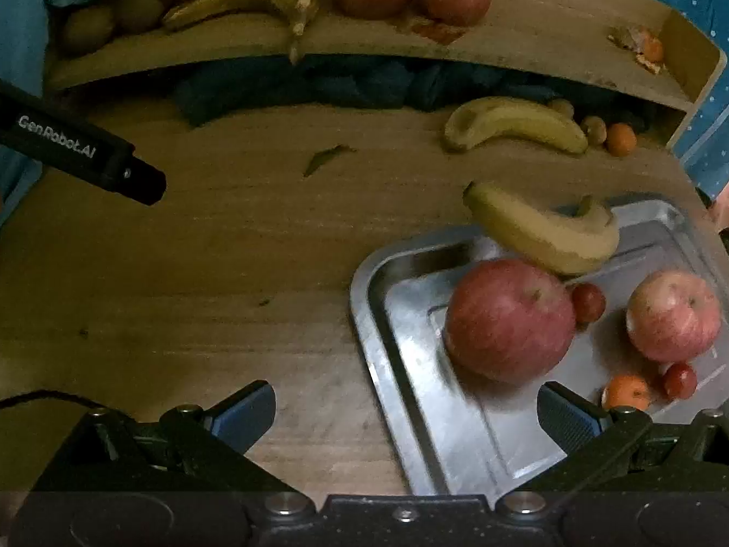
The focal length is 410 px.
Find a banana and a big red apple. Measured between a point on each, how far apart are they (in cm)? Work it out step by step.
Banana: pixel (547, 234), depth ≈ 20.7 cm
Big red apple: pixel (510, 320), depth ≈ 19.0 cm
Gap in the image plane ≈ 5.1 cm
Depth gap = 20.7 − 19.0 = 1.7 cm
Total distance = √(gap in the image plane² + depth gap²) = √(5.1² + 1.7²) = 5.4 cm
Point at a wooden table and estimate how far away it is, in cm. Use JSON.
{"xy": [183, 261], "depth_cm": 24.4}
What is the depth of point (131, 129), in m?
0.300
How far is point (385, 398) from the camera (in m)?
0.206
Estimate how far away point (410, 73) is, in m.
0.314
